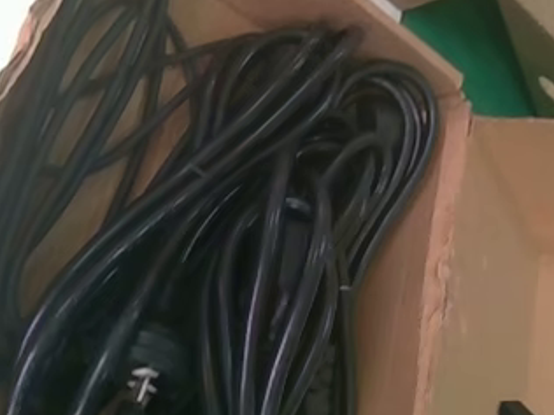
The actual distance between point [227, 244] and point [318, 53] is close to 8.6 centimeters.
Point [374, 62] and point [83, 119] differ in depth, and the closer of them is point [83, 119].
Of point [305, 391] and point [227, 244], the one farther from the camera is point [305, 391].
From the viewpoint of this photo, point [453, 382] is 37.9 centimeters away.
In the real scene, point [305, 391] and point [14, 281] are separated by 12.9 centimeters, point to point.
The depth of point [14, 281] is 21.3 centimeters.
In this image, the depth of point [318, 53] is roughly 26.7 centimeters.
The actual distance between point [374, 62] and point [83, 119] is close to 13.2 centimeters.
